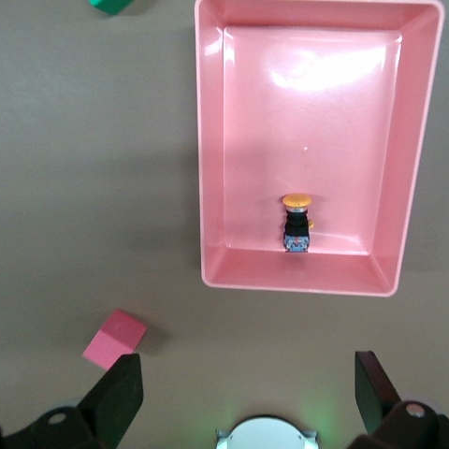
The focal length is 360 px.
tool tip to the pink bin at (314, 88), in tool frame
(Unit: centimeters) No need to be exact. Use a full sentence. Move the gripper 7 centimetres to the right, 20 centimetres up and 32 centimetres forward.
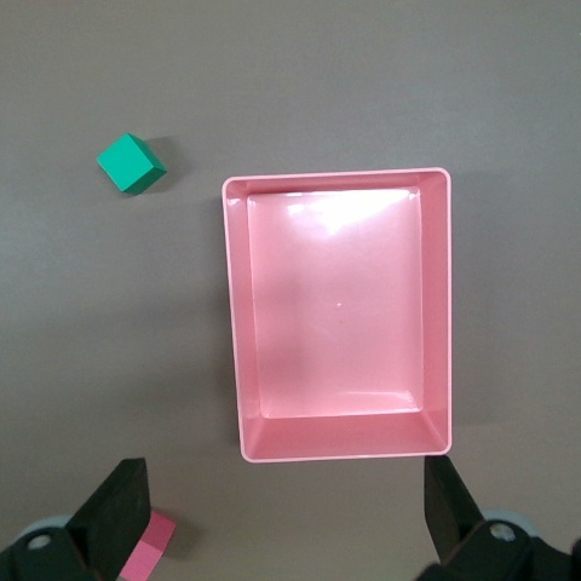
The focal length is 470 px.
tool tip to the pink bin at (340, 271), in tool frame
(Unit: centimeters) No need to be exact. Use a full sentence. Move the gripper 4 centimetres to the right, 4 centimetres up and 44 centimetres forward.
